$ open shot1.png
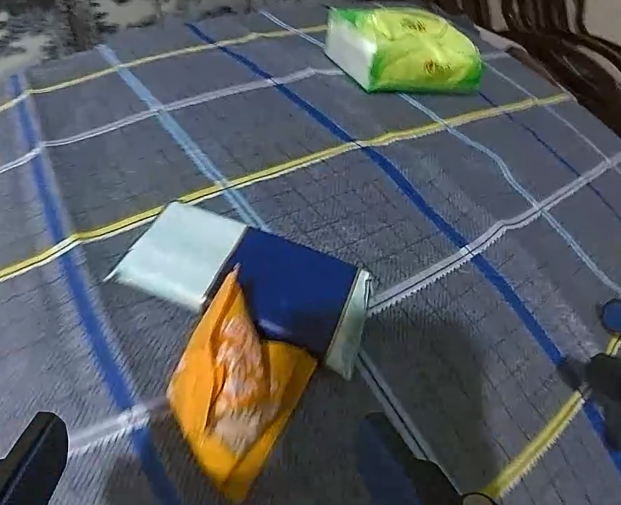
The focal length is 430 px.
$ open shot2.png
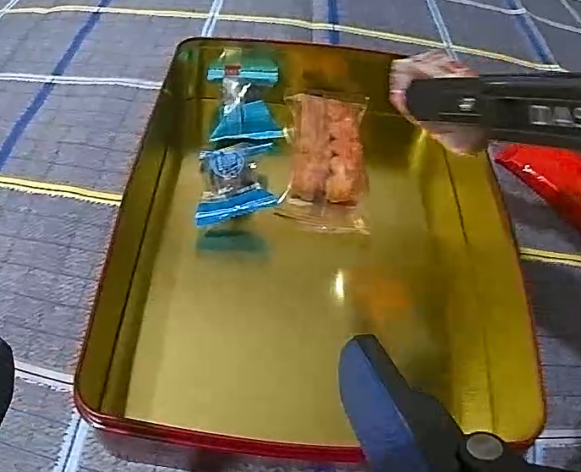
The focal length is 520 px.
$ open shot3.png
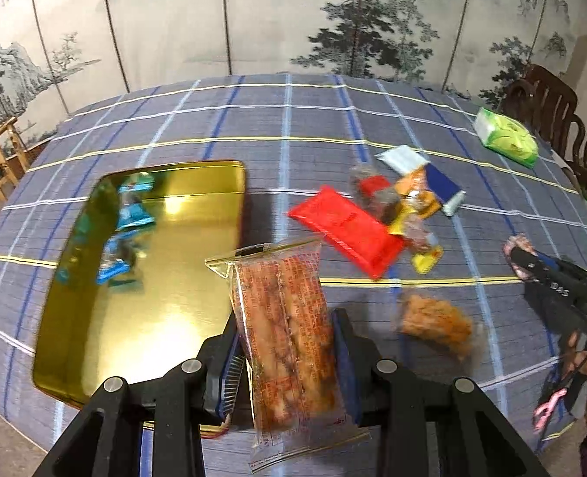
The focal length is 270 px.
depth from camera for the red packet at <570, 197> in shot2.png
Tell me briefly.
The camera is 0.304 m from the red packet at <570, 197> in shot2.png.
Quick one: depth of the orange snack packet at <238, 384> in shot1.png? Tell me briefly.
Its depth is about 0.144 m.
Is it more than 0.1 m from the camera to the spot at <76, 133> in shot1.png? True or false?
True.
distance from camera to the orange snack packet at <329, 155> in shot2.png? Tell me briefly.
Close to 0.294 m.
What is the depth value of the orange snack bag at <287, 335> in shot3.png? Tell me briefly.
It's 0.099 m away.
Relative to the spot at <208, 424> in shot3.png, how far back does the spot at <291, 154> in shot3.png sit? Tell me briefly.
It's 0.276 m farther away.
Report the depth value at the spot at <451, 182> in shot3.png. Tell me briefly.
Roughly 0.300 m from the viewpoint.
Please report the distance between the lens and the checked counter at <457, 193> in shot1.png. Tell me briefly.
Approximately 0.286 m.
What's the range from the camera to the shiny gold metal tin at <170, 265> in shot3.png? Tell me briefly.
Estimated at 0.237 m.
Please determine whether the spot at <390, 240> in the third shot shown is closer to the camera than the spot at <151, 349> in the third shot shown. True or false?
False.
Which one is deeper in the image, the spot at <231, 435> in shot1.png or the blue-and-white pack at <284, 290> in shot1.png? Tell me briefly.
The blue-and-white pack at <284, 290> in shot1.png.
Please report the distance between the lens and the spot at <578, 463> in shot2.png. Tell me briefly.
The spot at <578, 463> in shot2.png sits about 0.210 m away.
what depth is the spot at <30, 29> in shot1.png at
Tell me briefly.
I'd estimate 0.674 m.
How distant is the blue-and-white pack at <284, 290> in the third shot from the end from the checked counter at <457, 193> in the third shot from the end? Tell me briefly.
It's about 0.161 m.
